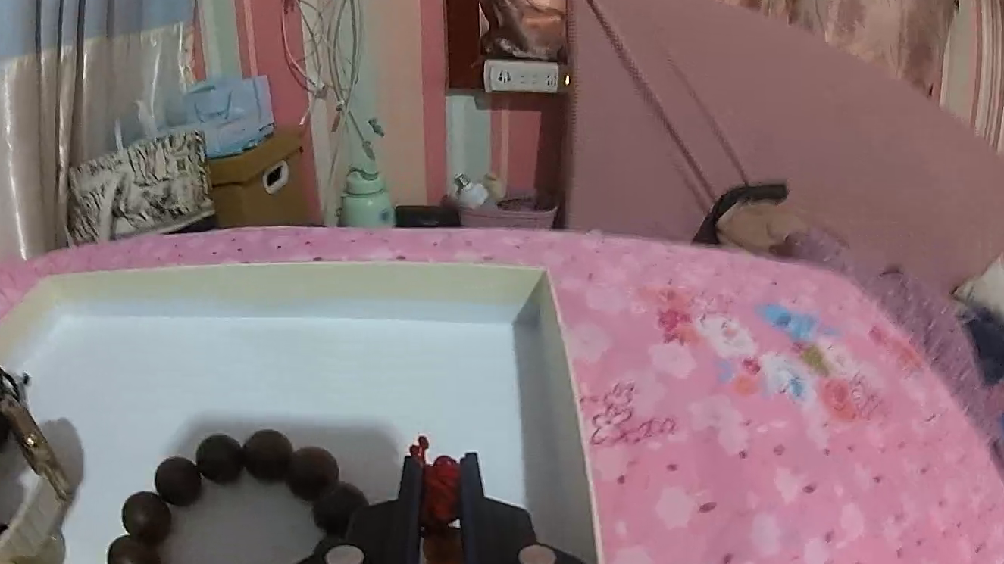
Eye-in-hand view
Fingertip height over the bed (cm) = 2.8
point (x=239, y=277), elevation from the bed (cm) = 2.2
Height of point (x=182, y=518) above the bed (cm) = 0.0
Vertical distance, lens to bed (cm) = 13.9
